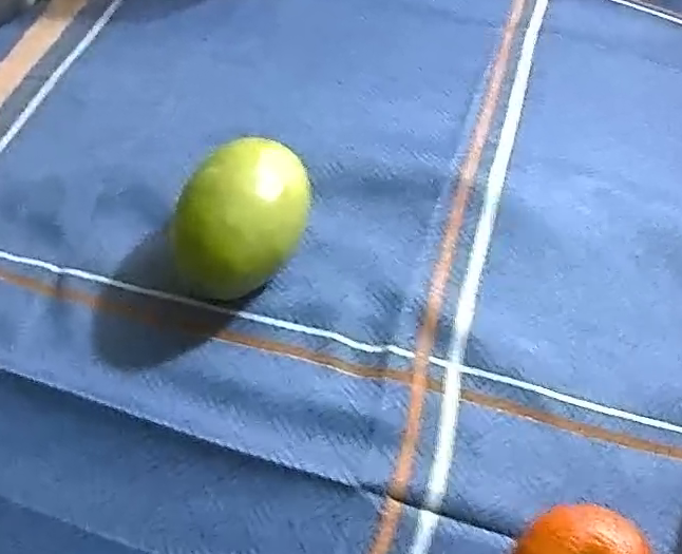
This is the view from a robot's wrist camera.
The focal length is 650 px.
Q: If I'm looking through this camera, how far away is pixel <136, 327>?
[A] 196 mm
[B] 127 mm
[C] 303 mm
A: [A]
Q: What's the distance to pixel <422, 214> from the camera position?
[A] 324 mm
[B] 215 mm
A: [B]
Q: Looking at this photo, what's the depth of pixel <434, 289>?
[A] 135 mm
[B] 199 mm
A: [B]
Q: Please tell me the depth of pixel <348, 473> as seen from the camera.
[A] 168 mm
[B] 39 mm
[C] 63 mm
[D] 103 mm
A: [A]
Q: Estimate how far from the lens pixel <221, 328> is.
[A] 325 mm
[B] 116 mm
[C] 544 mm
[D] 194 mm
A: [D]
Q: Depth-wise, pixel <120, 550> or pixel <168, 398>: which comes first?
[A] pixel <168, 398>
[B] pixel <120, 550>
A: [B]
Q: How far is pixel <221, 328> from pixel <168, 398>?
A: 27 mm
